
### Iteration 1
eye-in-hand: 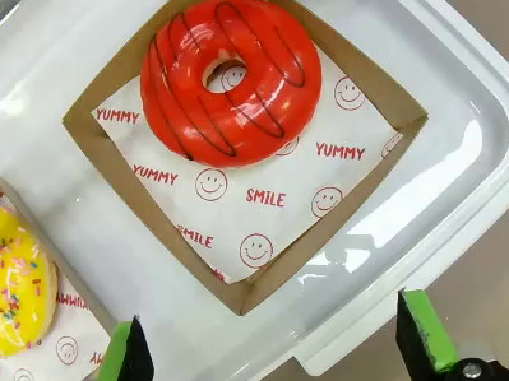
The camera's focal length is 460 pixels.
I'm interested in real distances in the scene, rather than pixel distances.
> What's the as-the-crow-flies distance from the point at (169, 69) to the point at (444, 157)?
14.6 centimetres
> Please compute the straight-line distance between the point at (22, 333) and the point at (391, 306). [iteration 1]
19.5 centimetres
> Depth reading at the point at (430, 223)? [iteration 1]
21.7 centimetres

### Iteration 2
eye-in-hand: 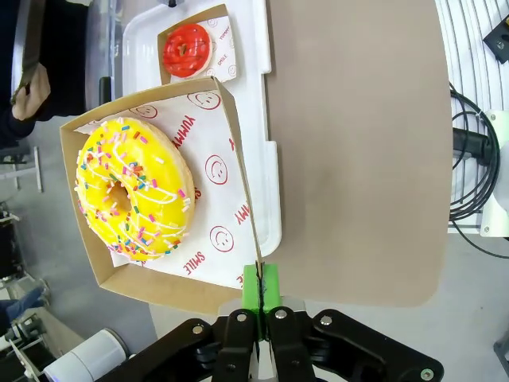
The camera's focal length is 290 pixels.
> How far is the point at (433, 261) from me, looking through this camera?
36.4 centimetres
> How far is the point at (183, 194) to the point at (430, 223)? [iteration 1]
12.7 centimetres
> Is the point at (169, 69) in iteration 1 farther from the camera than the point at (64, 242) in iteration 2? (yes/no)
No

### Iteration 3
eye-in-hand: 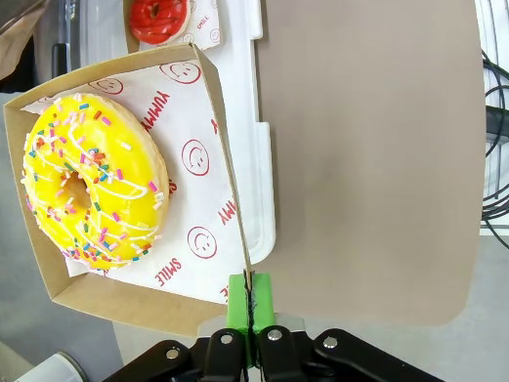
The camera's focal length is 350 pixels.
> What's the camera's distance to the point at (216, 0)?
39.7 centimetres
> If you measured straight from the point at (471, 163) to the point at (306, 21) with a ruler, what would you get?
24.9 centimetres
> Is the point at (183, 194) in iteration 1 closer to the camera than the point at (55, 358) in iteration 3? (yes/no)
Yes
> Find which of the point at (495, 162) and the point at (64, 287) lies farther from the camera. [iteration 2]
The point at (64, 287)

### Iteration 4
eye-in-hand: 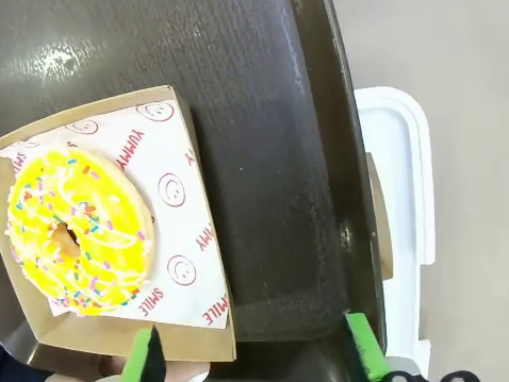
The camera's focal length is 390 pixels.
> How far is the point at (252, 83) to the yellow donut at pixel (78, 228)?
10.8 centimetres
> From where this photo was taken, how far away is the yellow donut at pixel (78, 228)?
17.2 centimetres
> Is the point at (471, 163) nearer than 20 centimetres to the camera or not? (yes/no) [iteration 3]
No
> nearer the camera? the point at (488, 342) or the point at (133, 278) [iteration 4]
The point at (133, 278)
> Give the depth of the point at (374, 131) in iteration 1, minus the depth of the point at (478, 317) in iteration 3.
-87.9 centimetres
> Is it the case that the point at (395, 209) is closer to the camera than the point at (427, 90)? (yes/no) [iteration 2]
No
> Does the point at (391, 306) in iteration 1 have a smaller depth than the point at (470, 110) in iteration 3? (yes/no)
Yes
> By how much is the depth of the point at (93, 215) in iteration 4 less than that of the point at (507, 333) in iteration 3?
89.5 centimetres
